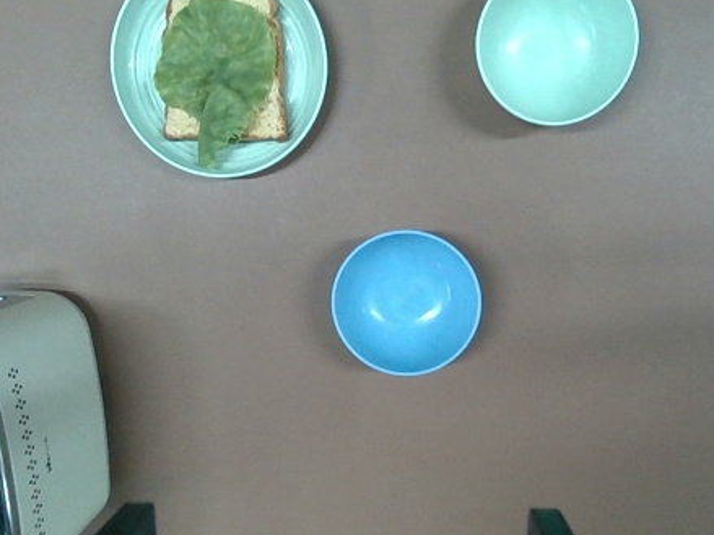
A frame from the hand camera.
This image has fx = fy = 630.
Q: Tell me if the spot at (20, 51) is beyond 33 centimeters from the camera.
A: yes
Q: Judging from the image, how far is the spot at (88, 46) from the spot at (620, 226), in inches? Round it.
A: roughly 21 inches
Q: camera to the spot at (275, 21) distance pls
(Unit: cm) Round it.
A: roughly 58 centimeters
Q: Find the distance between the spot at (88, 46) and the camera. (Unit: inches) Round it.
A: roughly 24 inches
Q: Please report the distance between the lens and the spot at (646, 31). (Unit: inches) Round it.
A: roughly 23 inches
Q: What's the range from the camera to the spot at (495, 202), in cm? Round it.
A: roughly 61 centimeters
